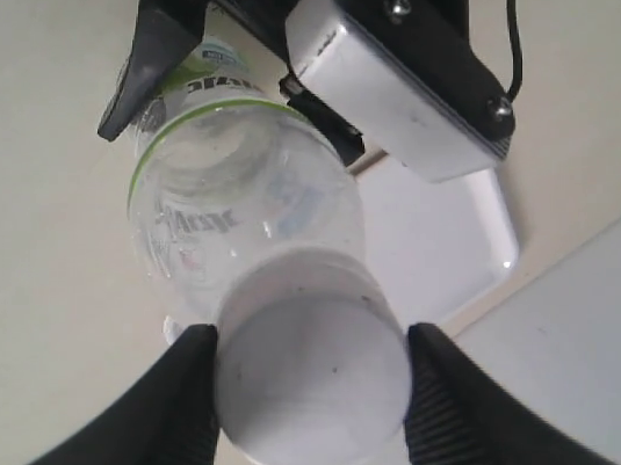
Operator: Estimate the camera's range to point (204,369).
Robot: Maybe 10.2cm.
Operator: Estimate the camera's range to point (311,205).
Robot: Maybe 16.3cm.
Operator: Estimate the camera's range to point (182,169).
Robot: Maybe 16.9cm.
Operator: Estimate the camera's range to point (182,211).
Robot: Maybe 16.6cm.
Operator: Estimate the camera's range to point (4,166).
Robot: Maybe 29.6cm.
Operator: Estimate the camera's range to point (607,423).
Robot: Maybe 45.3cm.
